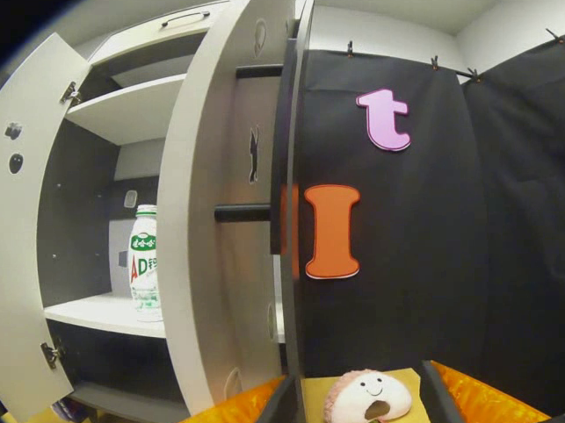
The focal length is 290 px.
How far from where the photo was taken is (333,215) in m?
0.875

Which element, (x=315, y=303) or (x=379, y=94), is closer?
(x=315, y=303)

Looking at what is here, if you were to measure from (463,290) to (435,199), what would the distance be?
1.293ft

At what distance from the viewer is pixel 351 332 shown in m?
0.809

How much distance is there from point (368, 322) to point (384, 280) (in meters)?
0.168

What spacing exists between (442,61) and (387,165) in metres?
0.816

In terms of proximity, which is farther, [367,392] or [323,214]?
[323,214]

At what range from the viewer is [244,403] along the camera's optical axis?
10.3cm

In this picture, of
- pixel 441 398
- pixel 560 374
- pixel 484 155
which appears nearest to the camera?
pixel 441 398

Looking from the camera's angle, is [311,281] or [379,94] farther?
[379,94]

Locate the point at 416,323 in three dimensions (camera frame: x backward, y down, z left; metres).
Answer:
(-0.802, 0.428, -0.443)

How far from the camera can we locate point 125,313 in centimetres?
45.3

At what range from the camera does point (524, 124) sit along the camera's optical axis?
0.724m

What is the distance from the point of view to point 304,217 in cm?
87.4

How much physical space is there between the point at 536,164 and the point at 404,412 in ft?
3.273

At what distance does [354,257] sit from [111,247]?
74.8 centimetres

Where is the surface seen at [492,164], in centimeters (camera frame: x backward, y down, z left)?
(-86.1, -24.6, -78.8)

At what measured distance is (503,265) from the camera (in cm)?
75.7

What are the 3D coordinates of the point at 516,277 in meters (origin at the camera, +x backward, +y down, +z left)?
(-0.697, 0.235, -0.796)

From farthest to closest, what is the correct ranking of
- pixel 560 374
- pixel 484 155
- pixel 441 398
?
pixel 484 155 > pixel 560 374 > pixel 441 398

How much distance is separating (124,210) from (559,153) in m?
1.369

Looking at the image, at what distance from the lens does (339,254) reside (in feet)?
2.814

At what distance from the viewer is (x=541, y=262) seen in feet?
2.005
